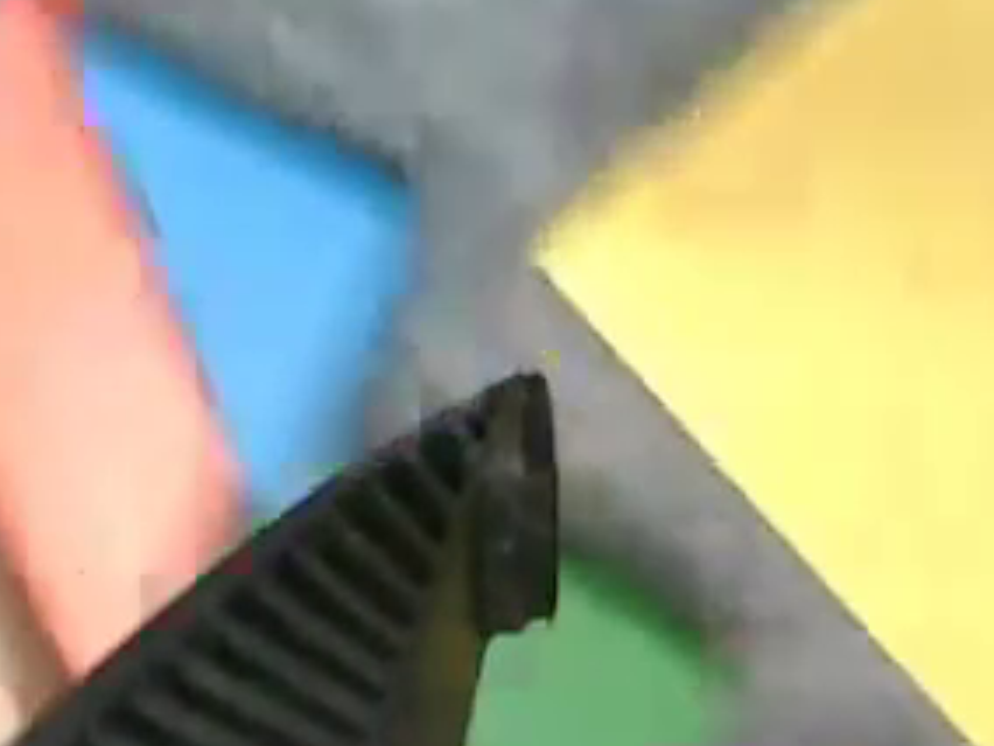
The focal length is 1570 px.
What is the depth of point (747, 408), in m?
0.146
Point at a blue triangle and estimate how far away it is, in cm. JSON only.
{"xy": [281, 232], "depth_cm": 14.6}
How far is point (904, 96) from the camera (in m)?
0.140
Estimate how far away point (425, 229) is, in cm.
15.4
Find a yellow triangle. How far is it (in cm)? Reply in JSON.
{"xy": [841, 267], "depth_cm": 14.3}
